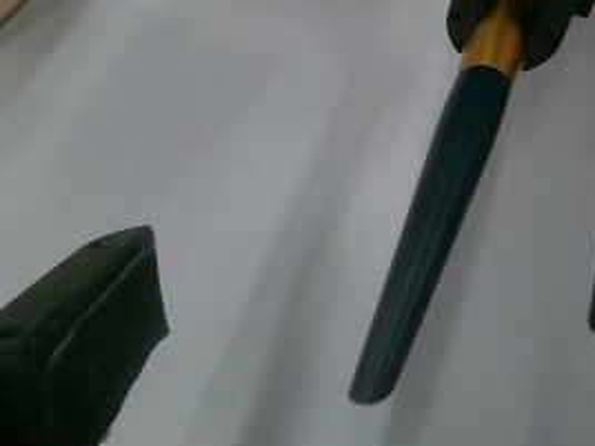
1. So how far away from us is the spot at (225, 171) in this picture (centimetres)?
That's 20.3 centimetres.
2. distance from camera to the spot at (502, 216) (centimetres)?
The depth is 19.3 centimetres.
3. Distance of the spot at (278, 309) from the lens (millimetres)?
It's roughly 179 millimetres from the lens.
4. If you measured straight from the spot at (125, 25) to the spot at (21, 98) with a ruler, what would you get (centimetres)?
Estimated: 5.9 centimetres.
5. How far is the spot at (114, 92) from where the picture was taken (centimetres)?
It's 22.0 centimetres away.
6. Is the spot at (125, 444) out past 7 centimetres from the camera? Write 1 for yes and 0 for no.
1
